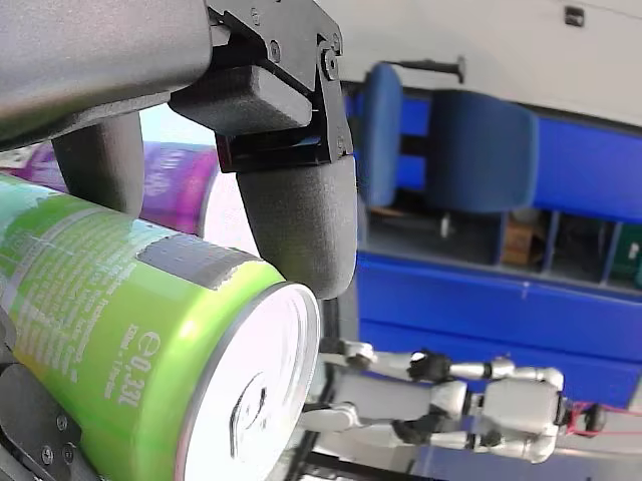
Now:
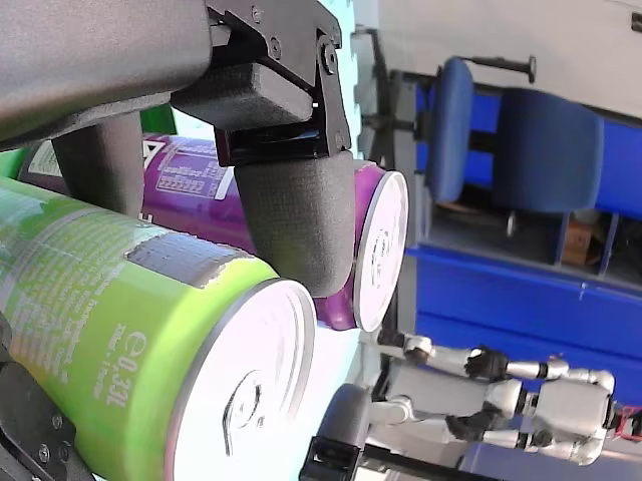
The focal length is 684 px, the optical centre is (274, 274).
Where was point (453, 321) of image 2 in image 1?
[395, 327]
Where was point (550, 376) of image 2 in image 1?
[495, 376]
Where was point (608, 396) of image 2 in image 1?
[557, 393]
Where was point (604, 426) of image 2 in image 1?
[555, 423]
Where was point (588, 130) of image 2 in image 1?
[523, 128]
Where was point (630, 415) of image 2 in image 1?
[582, 411]
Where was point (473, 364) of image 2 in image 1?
[417, 367]
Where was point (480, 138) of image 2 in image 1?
[411, 142]
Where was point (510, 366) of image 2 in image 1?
[453, 367]
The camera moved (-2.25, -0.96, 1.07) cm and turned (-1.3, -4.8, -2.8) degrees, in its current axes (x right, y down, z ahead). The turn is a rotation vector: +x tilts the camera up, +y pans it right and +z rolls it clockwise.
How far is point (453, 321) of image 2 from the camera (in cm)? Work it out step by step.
Match in image 1: (395, 327)
Lens distortion: too large to triangulate
Depth ~ 331.1 cm
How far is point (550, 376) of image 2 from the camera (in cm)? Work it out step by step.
Match in image 1: (495, 376)
Lens distortion: too large to triangulate
Depth ~ 211.9 cm
